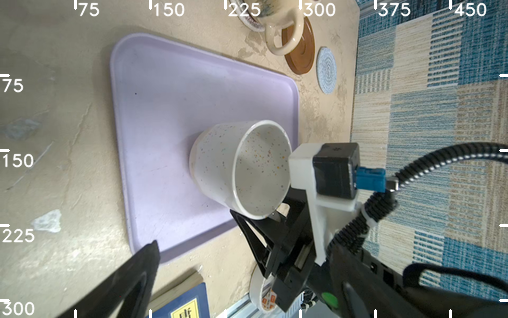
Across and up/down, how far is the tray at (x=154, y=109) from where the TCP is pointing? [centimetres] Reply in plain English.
Adjust 9.2 cm left and 4.2 cm up.

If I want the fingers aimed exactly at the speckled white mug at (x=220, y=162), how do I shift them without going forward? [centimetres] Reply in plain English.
Shift it 2.0 cm left and 0.8 cm up.

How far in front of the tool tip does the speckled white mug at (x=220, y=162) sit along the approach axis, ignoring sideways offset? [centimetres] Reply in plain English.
8.2 cm or so.

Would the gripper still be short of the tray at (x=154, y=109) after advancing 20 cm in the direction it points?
no

